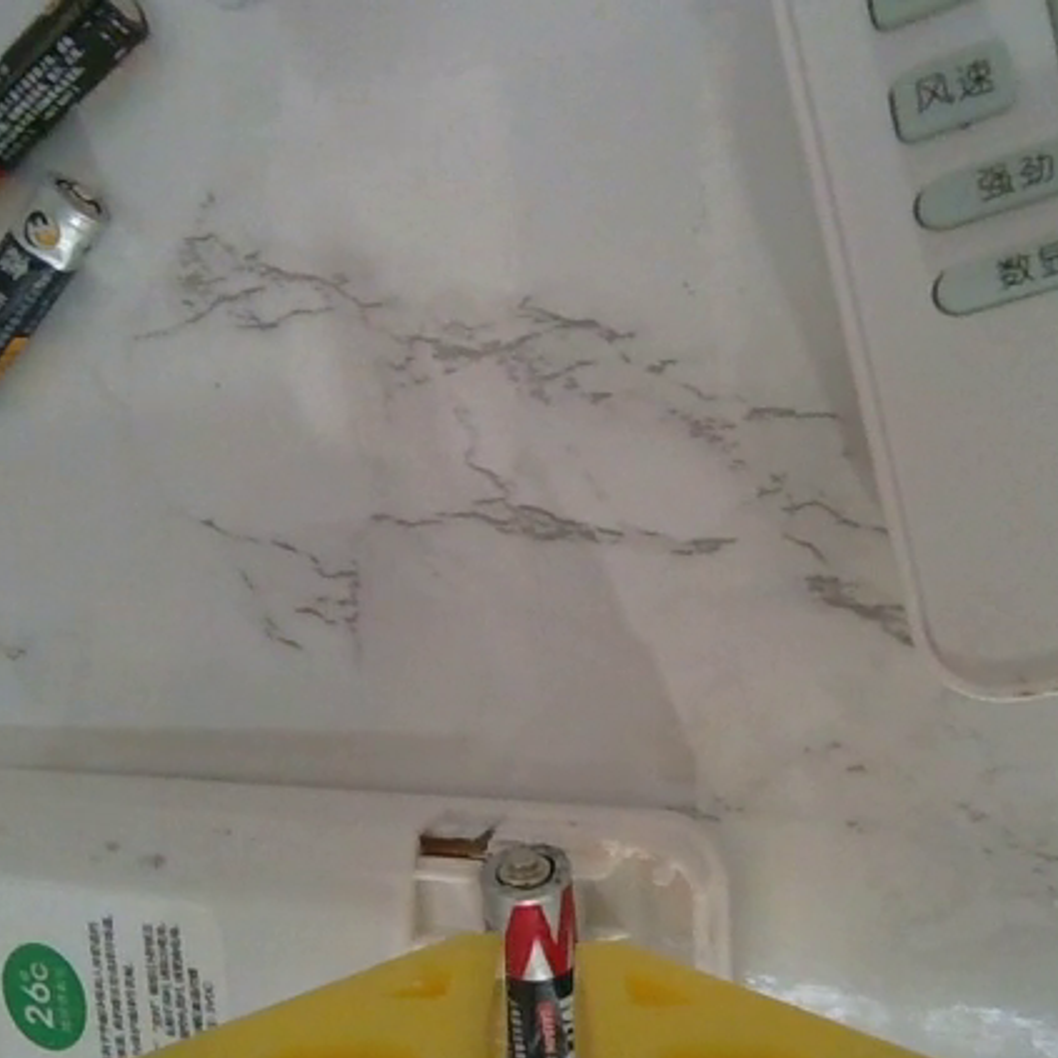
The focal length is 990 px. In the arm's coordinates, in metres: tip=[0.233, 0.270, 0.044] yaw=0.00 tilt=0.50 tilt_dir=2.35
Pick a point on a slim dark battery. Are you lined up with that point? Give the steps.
Slim dark battery: pixel (526, 881)
Spot straight below the gripper: (620, 893)
Gap right in the image ≈ -0.008 m
Gap up in the image ≈ 0.004 m
Image right, in the arm's axes = (cos(yaw), sin(yaw)) = (cos(0.00), sin(0.00)) = (1.000, 0.000)
Image up, in the arm's axes = (-sin(yaw), cos(yaw)) = (0.000, 1.000)
Move = gap right × image right + gap up × image up = -0.008 × (1.000, 0.000) + 0.004 × (0.000, 1.000) = (-0.008, 0.004) m
New position = tip + move = (0.233, 0.270) + (-0.008, 0.004) = (0.225, 0.274) m
Length of the move = √((-0.008)² + 0.004²) = 0.009 m
Lined up (within 0.02 m)? 0.009 < 0.02, so yes
